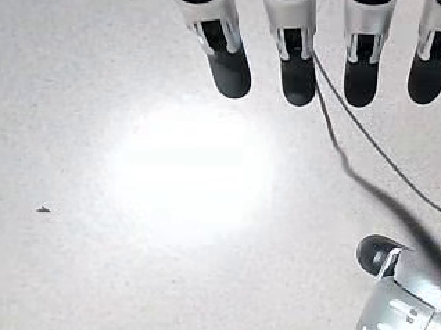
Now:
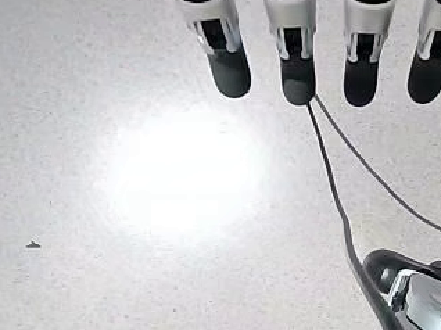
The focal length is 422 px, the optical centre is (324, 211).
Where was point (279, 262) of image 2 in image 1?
[277, 242]
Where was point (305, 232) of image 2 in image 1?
[304, 214]
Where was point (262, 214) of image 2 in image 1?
[264, 194]
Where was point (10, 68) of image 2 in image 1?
[34, 41]
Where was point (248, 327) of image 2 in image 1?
[243, 303]
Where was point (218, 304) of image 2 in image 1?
[215, 278]
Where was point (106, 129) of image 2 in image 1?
[120, 104]
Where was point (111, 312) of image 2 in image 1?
[112, 280]
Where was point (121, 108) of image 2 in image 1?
[136, 85]
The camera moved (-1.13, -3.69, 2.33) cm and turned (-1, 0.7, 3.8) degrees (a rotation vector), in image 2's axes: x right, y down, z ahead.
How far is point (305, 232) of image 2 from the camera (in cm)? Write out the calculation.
Same point in image 1: (304, 214)
Lens distortion: small
Without the rotation = (304, 214) rotated by (1, -0.7, -3.8) degrees = (299, 208)
Parallax in y = 208 - 232 = -24 px
Pixels from centre = 208 - 211 = -3 px
Depth = (focal length × move down - pixels from centre × move ahead) / parallax = (422 × (-3.69) - (-3) × 2.33) / (-24) = (-1557.18 - (-6.99)) / (-24) = -1550.19 / (-24) = 64.6 cm
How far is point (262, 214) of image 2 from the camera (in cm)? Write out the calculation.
Same point in image 1: (264, 194)
Lens distortion: small
Without the rotation = (264, 194) rotated by (1, -0.7, -3.8) degrees = (257, 191)
Parallax in y = 191 - 214 = -23 px
Pixels from centre = 191 - 211 = -20 px
Depth = (focal length × move down - pixels from centre × move ahead) / parallax = (422 × (-3.69) - (-20) × 2.33) / (-23) = (-1557.18 - (-46.6)) / (-23) = -1510.58 / (-23) = 65.7 cm
